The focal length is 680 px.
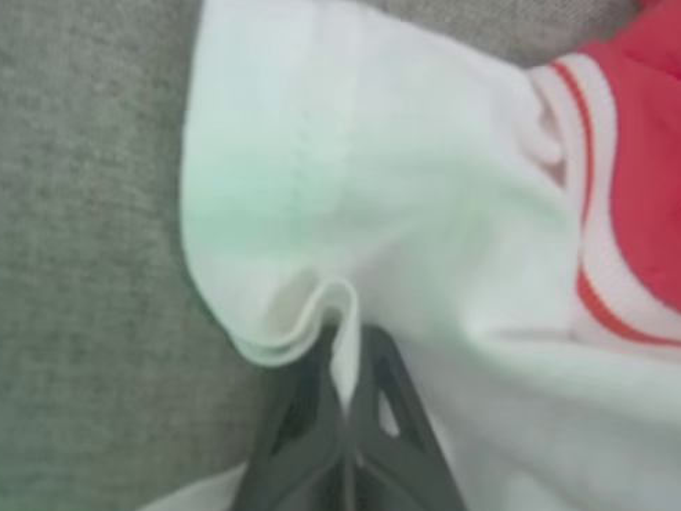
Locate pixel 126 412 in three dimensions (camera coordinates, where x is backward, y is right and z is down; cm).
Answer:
(-8.5, -2.7, 1.9)

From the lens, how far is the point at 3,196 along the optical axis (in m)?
0.082

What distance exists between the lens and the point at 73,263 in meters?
0.085

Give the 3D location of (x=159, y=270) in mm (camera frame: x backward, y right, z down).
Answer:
(-89, -24, 2)

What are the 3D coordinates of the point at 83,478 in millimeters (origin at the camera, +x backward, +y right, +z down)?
(-82, -31, 27)

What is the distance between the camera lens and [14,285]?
0.268ft

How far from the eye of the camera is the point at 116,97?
8.9 centimetres

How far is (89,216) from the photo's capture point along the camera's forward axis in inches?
3.39

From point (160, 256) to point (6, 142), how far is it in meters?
0.023

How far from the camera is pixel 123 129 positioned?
0.089m

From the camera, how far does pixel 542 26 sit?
123mm

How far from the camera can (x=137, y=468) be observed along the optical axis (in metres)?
0.085

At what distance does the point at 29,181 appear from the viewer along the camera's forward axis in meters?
0.084

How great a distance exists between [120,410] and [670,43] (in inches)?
4.70
